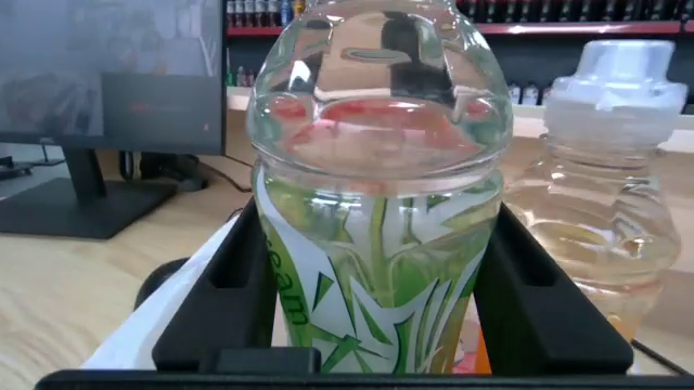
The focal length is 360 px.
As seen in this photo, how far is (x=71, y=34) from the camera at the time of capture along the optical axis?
0.48 meters

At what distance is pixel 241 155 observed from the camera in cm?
60.8

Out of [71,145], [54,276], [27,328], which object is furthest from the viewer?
[71,145]

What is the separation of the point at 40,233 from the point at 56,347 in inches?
9.94

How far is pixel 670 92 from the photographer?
112mm

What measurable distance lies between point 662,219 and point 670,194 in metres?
0.38

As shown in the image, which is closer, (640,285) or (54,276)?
(640,285)

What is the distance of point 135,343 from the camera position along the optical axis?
155 mm

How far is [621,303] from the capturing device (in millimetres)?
122

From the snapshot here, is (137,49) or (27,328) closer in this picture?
(27,328)

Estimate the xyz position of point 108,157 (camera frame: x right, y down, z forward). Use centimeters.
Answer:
(-41.0, -6.5, 61.4)

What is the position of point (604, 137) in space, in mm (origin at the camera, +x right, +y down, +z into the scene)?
(86, -20, 120)

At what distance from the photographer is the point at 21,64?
0.50 m

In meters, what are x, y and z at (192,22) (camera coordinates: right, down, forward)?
(-0.200, -0.225, 0.462)

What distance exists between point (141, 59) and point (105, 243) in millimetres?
250

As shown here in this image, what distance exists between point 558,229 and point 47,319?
16.86 inches

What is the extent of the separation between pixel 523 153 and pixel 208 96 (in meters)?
0.41

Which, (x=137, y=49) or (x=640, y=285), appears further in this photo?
(x=137, y=49)

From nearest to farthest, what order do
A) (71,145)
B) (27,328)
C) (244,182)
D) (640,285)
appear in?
(640,285) < (27,328) < (71,145) < (244,182)

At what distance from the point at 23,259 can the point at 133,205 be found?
0.494 ft

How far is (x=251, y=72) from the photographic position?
6.341 ft

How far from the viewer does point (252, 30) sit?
5.967 ft

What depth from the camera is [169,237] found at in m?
0.49
